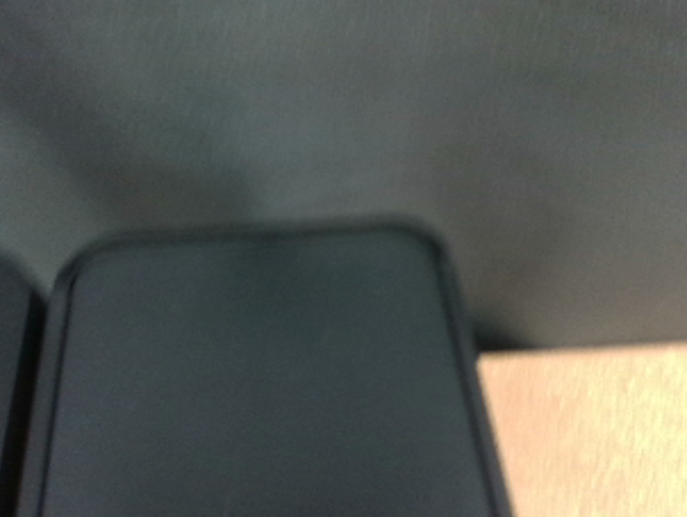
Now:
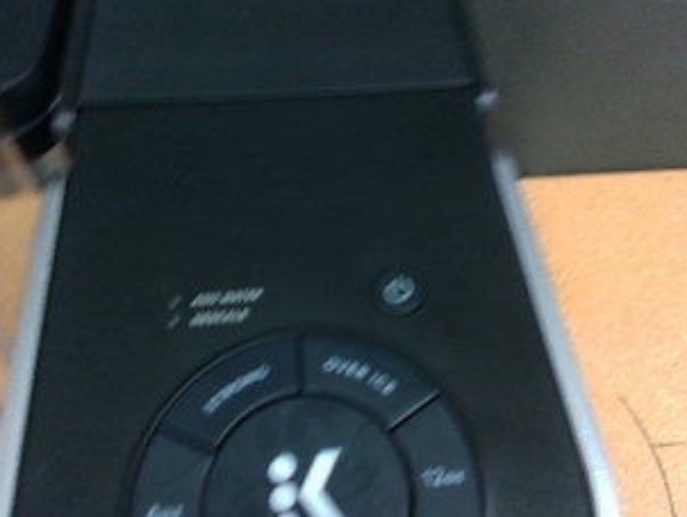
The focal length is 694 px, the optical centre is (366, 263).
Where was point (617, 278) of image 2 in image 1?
[654, 484]
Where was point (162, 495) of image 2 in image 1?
out of view
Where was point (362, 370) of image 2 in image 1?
out of view
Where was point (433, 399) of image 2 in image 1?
out of view
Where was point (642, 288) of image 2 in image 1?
[681, 496]
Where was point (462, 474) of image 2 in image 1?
out of view
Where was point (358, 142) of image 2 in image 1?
out of view
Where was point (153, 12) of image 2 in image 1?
[118, 516]
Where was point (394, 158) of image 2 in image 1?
out of view
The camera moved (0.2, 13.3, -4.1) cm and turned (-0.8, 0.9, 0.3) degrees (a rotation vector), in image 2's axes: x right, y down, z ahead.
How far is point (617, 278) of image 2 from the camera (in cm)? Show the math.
In image 1: (654, 484)
Lens distortion: small
Corrected for the turn = (654, 484) rotated by (0.8, -0.9, -0.3) degrees = (641, 471)
Parallax in y = 471 - 278 = 193 px
Pixels from centre = 471 - 263 = 208 px
Depth = (focal length × move down - pixels from centre × move ahead) / parallax = (694 × 13.3 - 208 × (-4.1)) / 193 = (9230.2 - (-852.8)) / 193 = 10083 / 193 = 52.2 cm
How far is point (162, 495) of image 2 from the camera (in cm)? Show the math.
In image 1: out of view, so can't triangulate
Depth ≈ 13.0 cm
